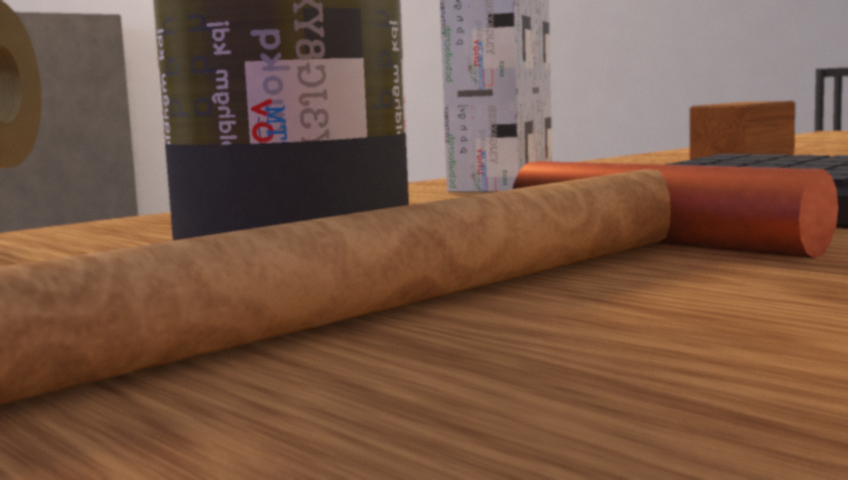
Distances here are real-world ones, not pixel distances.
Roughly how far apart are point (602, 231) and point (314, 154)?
97mm

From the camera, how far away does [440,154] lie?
3.669 meters

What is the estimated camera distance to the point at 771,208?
0.289m

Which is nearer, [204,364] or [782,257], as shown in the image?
[204,364]

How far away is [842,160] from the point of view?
1.401 ft

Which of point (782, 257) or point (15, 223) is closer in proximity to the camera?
point (782, 257)

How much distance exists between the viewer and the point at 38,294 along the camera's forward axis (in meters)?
0.174

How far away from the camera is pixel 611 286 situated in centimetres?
26.4

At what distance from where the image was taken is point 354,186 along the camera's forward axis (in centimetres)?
32.6

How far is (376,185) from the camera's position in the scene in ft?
1.093

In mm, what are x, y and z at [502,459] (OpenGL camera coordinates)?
(12, -33, -144)

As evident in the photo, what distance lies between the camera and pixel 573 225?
27.8 cm

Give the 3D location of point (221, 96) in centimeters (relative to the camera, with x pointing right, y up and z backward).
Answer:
(-6.6, 4.7, -31.6)

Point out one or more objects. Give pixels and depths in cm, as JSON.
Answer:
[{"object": "hammer", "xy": [379, 262], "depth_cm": 22.7}]

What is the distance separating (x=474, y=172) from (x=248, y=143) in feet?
0.716

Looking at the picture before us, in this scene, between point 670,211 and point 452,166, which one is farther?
point 452,166

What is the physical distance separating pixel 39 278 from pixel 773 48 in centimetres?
407.0

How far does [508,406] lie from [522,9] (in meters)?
0.381
